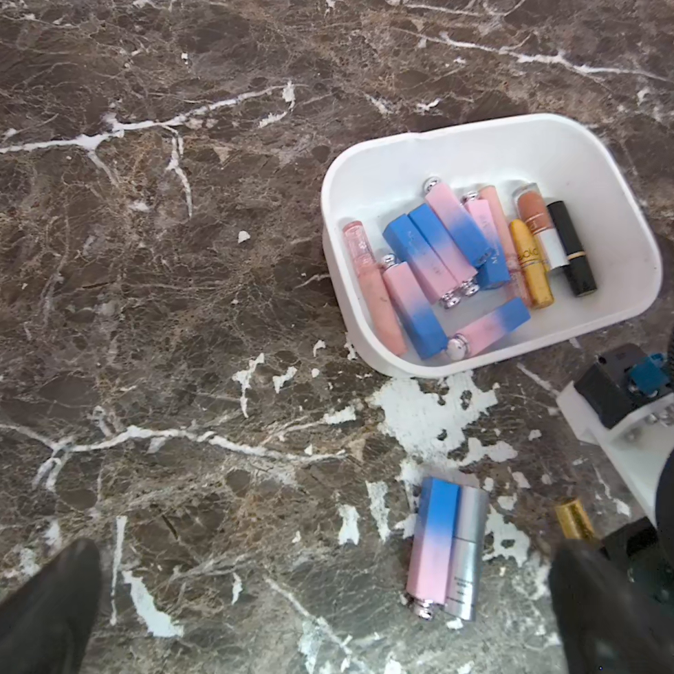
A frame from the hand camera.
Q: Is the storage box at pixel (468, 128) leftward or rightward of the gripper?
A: I'd say right.
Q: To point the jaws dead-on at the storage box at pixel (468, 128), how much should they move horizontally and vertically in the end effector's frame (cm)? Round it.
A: It's 11 cm to the right and 4 cm up in the gripper's frame.
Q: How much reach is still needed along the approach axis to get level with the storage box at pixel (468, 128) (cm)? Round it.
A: About 31 cm along the axis.
